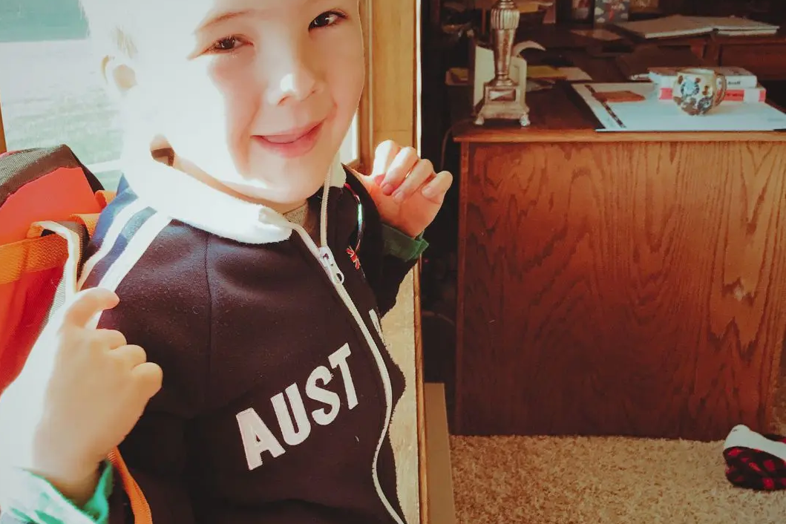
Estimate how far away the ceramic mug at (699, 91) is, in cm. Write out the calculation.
Opposite edges: (672, 90), (726, 90)
Actual span ≈ 10.7 cm
Span in the image = 726 - 672 = 54 px
Focal length ≈ 810 px
Distance = focal length * actual span / span in the image = 810 * 10.7 / 54 = 160.5 cm
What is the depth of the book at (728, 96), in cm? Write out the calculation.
Opposite edges: (656, 93), (766, 93)
Actual span ≈ 23.3 cm
Span in the image = 766 - 656 = 110 px
Distance = focal length * actual span / span in the image = 810 * 23.3 / 110 = 171.6 cm
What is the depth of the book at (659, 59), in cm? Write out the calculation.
Opposite edges: (619, 68), (694, 53)
Actual span ≈ 21.1 cm
Span in the image = sqrt((694 - 619)^2 + (68 - 53)^2) = 76 px
Distance = focal length * actual span / span in the image = 810 * 21.1 / 76 = 224.9 cm
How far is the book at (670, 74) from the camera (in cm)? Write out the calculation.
Opposite edges: (647, 77), (756, 77)
Actual span ≈ 23.6 cm
Span in the image = 756 - 647 = 109 px
Distance = focal length * actual span / span in the image = 810 * 23.6 / 109 = 175.4 cm
